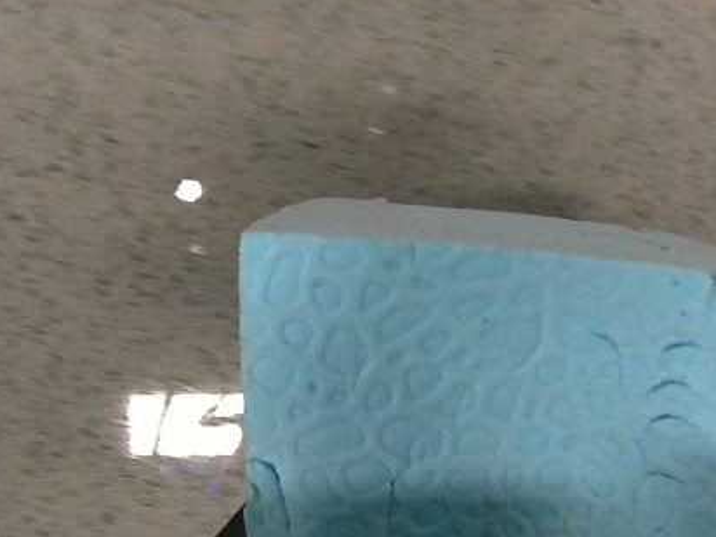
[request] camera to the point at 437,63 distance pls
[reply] 21.2 cm
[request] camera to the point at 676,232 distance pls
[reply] 21.6 cm
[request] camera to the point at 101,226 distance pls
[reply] 20.7 cm
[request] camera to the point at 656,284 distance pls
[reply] 6.0 cm
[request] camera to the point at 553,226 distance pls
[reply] 7.9 cm
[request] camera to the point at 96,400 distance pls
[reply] 20.8 cm
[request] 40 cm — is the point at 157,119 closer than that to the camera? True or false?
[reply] true
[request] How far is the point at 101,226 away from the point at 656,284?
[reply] 17.8 cm
